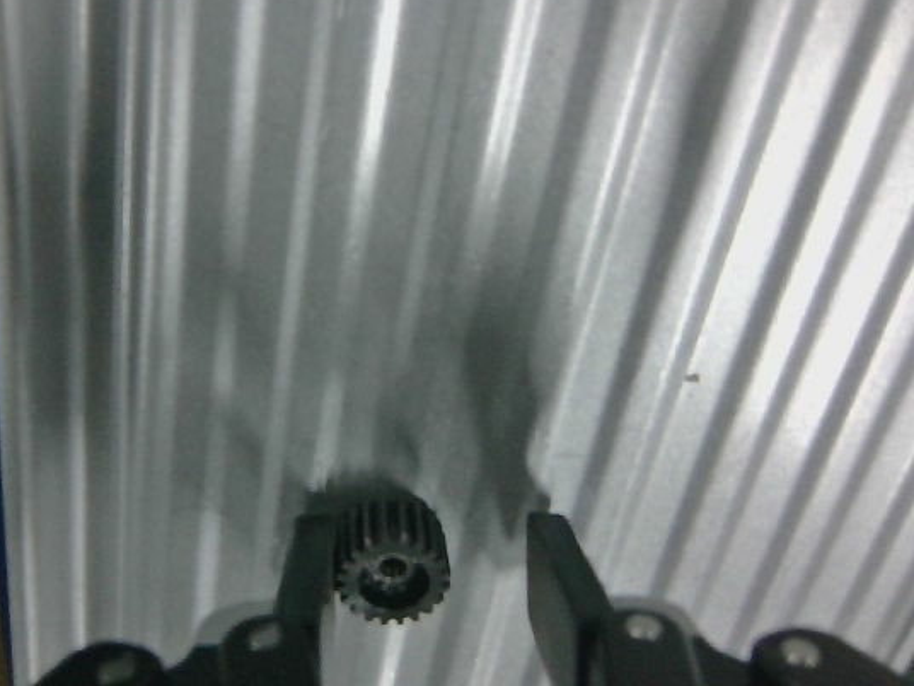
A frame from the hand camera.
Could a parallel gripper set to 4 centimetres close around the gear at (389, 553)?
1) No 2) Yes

2

